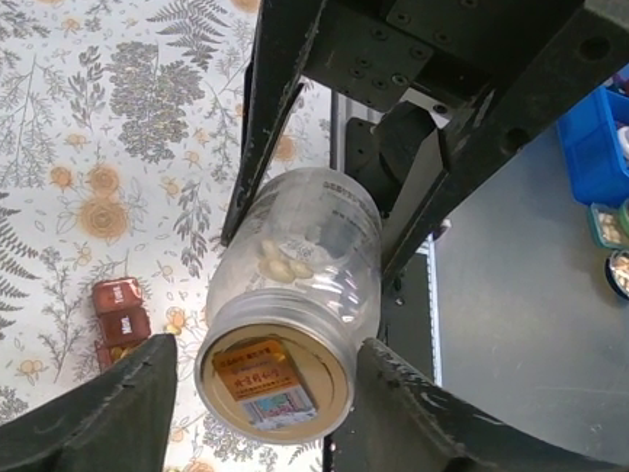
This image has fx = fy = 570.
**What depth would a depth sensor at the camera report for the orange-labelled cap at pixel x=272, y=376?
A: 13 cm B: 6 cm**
A

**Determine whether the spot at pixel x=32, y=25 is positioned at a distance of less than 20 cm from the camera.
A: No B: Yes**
A

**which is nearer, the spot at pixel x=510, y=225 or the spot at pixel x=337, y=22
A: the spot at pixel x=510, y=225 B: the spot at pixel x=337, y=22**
B

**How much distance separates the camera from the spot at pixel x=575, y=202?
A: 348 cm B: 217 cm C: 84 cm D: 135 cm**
C

